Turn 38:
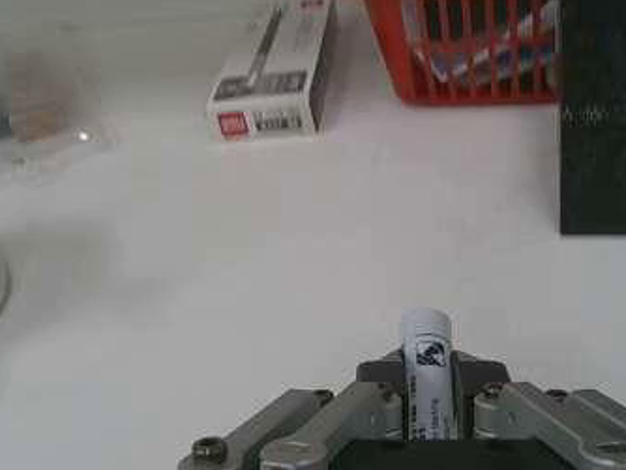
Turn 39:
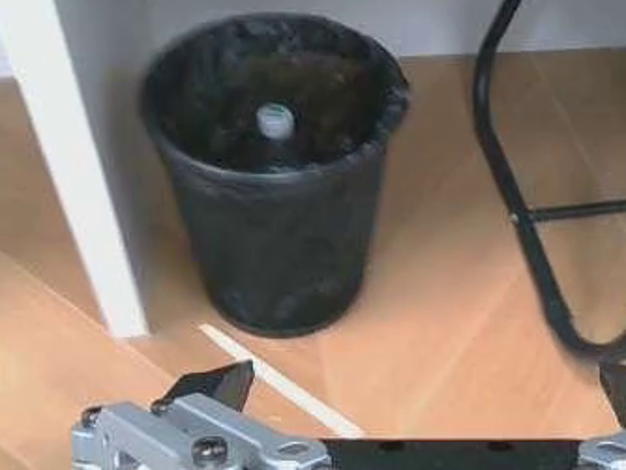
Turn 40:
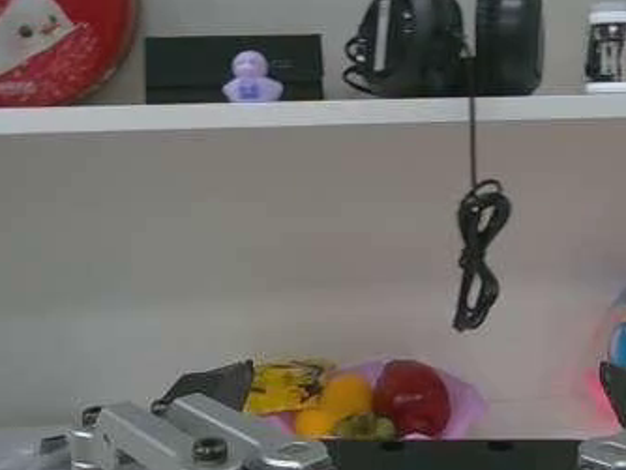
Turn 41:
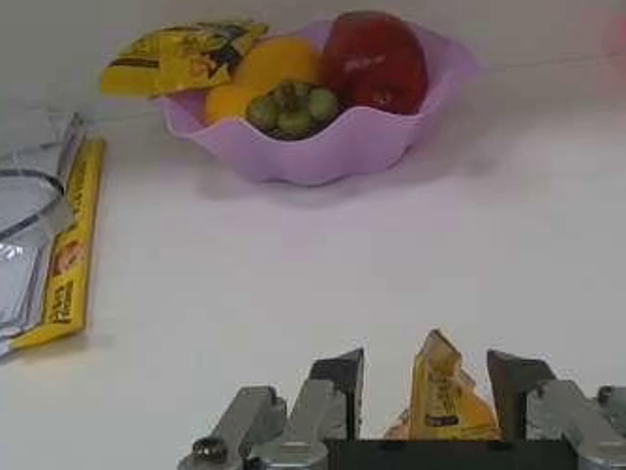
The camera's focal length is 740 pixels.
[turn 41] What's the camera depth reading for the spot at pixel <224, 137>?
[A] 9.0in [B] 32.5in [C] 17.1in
C
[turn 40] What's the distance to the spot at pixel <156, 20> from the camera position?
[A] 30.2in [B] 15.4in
A
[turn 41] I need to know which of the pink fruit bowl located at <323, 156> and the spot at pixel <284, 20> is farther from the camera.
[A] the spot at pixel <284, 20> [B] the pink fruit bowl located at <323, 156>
A
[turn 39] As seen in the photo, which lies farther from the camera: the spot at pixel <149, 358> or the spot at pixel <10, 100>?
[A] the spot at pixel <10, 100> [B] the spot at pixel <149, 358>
A
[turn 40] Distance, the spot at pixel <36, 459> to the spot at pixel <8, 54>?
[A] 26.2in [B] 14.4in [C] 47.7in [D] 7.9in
B
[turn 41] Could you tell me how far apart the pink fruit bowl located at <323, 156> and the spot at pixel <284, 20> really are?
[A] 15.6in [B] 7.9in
B
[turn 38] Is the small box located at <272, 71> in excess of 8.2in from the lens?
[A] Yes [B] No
A
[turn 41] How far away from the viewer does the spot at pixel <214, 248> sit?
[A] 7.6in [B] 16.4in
B
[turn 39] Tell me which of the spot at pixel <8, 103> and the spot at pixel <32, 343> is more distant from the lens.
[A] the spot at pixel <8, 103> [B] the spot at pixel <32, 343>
A
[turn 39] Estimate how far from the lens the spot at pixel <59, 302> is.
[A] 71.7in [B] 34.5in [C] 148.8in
B
